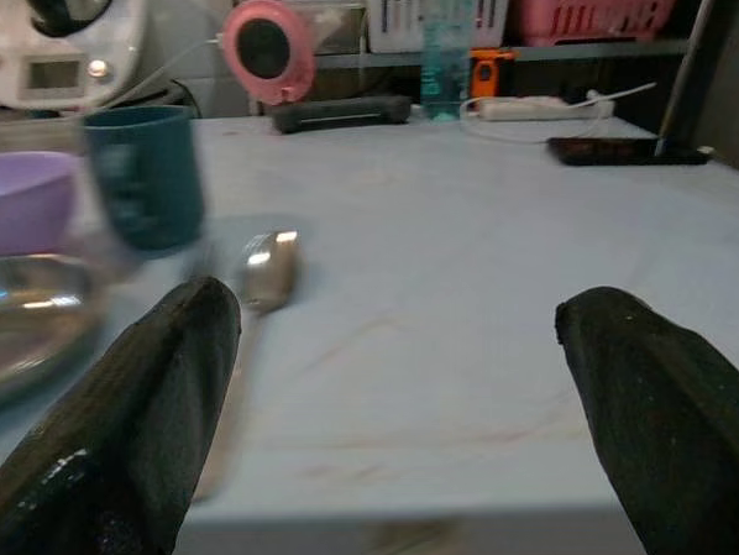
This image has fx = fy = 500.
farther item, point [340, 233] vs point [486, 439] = point [340, 233]
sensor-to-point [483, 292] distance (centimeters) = 30.4
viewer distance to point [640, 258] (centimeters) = 33.4
